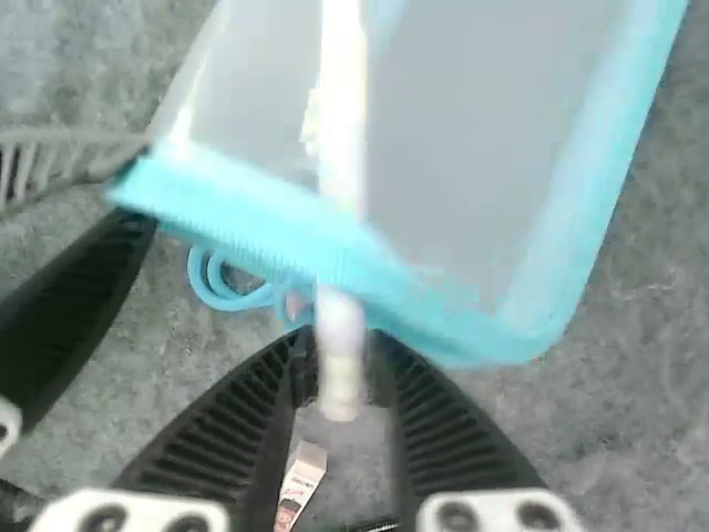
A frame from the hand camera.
The camera sees point <131, 103> at a depth of 8.0 in.
Point <685, 119> has a depth from the camera of 8.4 in.
Measured from the camera, point <684, 467> is 10.3 in away.
Between point <674, 167> and point <672, 411>, the lens is nearest to point <674, 167>.
